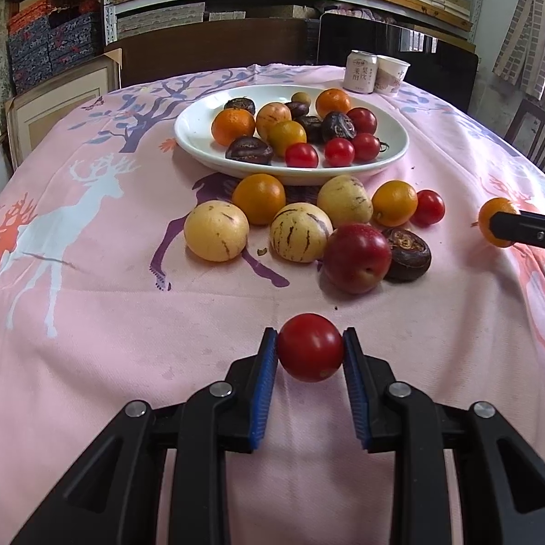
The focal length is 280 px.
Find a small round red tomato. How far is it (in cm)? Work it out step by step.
Position in the image: (308, 342)
Endpoints: (294, 317), (325, 378)
Size in pixels = sqrt((325 - 294)^2 + (378 - 317)^2) = 68 px
Real size ≈ 2.8 cm
Distance from the camera = focal length * real size / size in pixels = 280 * 2.8 / 68 = 11.5 cm
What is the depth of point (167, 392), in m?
0.118
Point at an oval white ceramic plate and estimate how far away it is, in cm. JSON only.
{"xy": [194, 121], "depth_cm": 27.8}
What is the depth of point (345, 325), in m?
0.158
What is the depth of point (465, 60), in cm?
107.6
